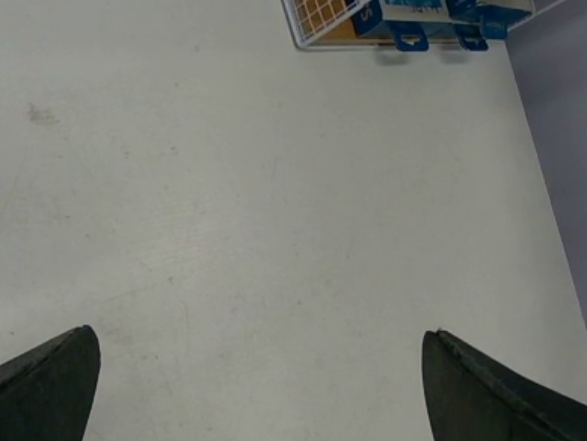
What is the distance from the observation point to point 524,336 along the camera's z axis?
0.681 meters

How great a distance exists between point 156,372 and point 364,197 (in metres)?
0.260

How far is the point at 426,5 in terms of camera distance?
59.9cm

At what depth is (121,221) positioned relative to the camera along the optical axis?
39.7cm

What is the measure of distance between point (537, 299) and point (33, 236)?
58.5 cm

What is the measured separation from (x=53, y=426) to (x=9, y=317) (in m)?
0.252

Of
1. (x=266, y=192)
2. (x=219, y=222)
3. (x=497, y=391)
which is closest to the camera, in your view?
(x=497, y=391)

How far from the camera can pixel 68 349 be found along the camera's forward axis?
126mm

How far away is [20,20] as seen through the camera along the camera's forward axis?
38.5cm

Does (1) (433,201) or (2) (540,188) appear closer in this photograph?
(1) (433,201)

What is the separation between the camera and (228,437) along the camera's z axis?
41.1cm

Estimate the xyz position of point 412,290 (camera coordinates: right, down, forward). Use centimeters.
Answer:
(11.5, 6.8, 57.2)

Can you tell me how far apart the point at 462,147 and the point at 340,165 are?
202 mm

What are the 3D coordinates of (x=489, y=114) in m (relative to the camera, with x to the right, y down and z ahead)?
(0.236, -0.127, 0.729)

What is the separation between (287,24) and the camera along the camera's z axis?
0.540m

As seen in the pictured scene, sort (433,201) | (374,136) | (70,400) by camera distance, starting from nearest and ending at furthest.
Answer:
1. (70,400)
2. (374,136)
3. (433,201)

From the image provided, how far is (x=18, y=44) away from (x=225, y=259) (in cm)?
19.7

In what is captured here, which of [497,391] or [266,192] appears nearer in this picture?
[497,391]

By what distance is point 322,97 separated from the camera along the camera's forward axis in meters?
0.548

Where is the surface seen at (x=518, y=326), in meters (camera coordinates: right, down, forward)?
(0.259, 0.123, 0.678)

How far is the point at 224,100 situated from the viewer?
475mm

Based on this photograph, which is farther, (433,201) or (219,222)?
(433,201)

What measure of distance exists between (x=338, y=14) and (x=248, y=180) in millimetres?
158
